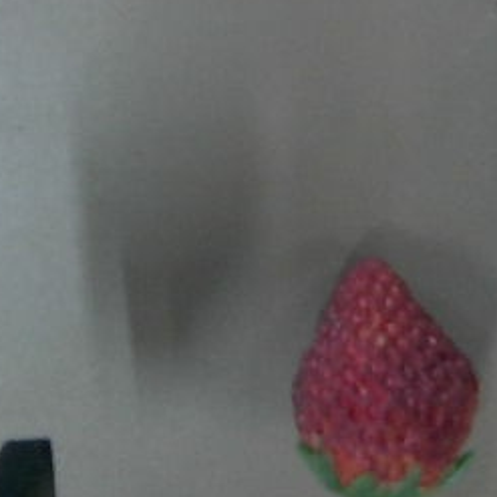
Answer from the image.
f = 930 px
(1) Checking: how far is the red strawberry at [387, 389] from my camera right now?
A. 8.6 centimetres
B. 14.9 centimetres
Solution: B.
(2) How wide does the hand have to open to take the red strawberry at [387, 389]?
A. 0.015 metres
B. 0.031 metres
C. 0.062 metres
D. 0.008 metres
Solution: B.
